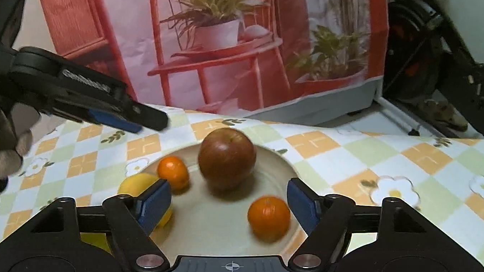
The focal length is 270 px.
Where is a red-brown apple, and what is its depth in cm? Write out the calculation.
Position in the image: (227, 158)
Opposite edges: (204, 178), (248, 137)
Span in the image = sqrt((248 - 204)^2 + (178 - 137)^2) = 60 px
Physical span ≈ 6.2 cm
Depth = focal length * physical span / span in the image = 270 * 6.2 / 60 = 27.9 cm
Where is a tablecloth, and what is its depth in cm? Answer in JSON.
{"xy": [420, 192], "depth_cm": 22.2}
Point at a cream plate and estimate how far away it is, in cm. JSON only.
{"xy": [279, 169], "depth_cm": 27.7}
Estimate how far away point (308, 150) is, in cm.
32.6
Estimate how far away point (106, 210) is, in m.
0.08
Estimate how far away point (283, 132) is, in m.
0.37
